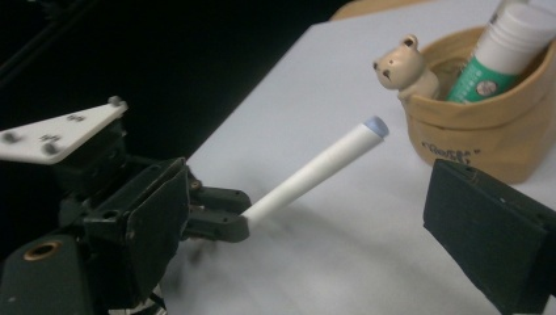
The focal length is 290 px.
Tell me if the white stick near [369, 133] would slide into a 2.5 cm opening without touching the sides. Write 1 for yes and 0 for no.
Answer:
1
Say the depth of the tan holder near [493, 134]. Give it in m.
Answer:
0.155 m
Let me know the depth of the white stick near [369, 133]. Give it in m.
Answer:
0.122 m
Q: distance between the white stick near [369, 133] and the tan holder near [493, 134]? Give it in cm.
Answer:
8.6 cm
